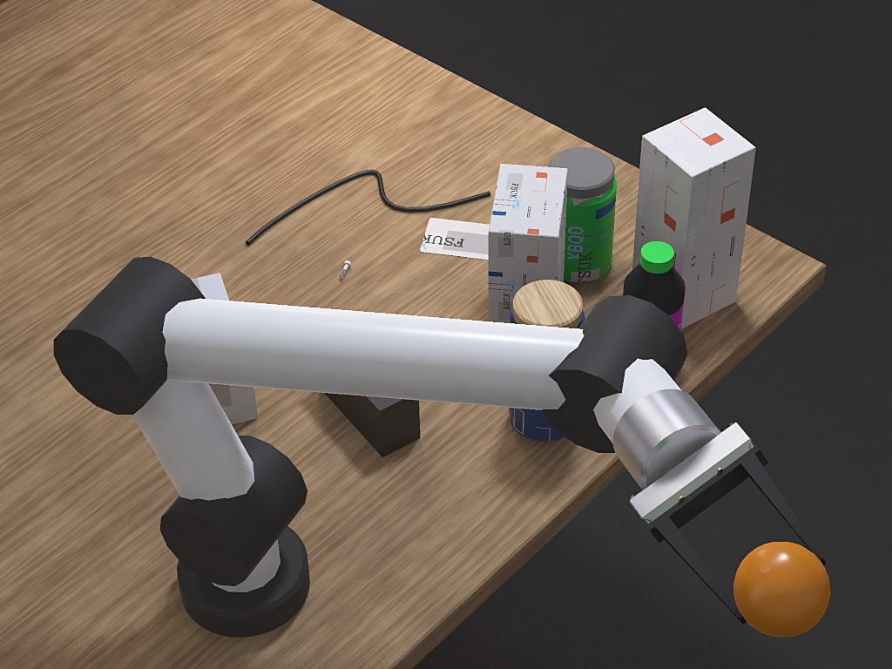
Give me the range from the camera to the card @ (x=456, y=239). Answer in metres. A rough figure will do. Answer in JSON. Answer: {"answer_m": 1.9}
Give me the range from the camera to the jar @ (x=588, y=212). Answer in metres. A rough figure will do. Answer in JSON. Answer: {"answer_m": 1.8}
Give me the range from the camera to the box @ (x=696, y=206). Answer in metres. A rough figure will do. Answer in JSON. Answer: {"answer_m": 1.7}
Give me the range from the camera to the surface at (x=270, y=576). Answer in metres. A rough figure will do. Answer in JSON. Answer: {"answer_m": 1.6}
Give me the range from the camera to the surface at (x=765, y=632). Answer in metres. A rough figure will do. Answer in JSON. Answer: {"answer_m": 1.2}
Give me the range from the camera to the surface at (x=535, y=429). Answer in metres. A rough figure will do. Answer in JSON. Answer: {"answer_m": 1.7}
what is the distance from camera to the surface at (x=571, y=71) minus the distance to the surface at (x=464, y=478)
Answer in metres. A rough figure will do. Answer in JSON. Answer: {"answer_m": 1.6}
